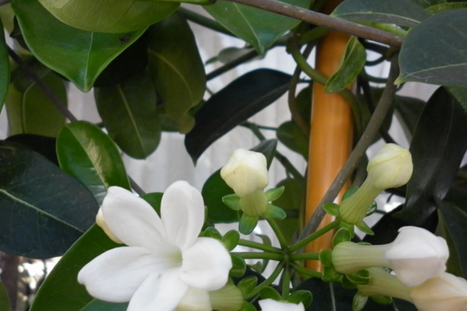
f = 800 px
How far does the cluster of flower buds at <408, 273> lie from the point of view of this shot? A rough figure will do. 21 cm
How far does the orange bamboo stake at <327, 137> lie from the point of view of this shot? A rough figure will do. 30 cm
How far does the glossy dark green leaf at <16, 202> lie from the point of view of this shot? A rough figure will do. 28 cm
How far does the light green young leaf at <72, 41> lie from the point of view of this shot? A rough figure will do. 28 cm
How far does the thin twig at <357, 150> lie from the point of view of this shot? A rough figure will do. 27 cm
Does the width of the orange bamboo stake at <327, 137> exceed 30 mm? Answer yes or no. No
